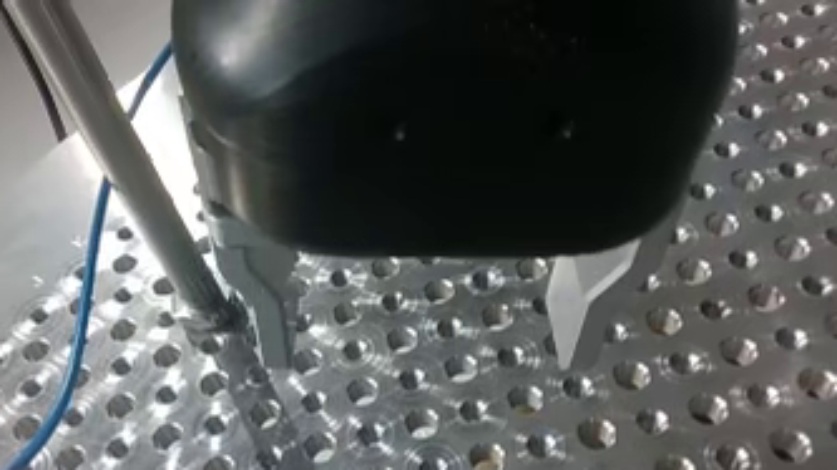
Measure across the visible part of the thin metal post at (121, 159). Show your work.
Real size ≈ 1.0 cm
Endpoints: (104, 169), (141, 149)
Size in the image = √((141 − 104)² + (169 − 149)²) = 42 px
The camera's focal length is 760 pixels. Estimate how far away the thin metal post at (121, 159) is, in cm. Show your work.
Depth = focal length × real size / size in the image = 760 × 1.0 / 42 = 18.1 cm
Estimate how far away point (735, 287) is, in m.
0.213
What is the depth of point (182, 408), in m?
0.221
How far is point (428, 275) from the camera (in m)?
0.234
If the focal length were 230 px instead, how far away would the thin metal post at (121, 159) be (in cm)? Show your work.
Depth = focal length × real size / size in the image = 230 × 1.0 / 42 = 5.5 cm
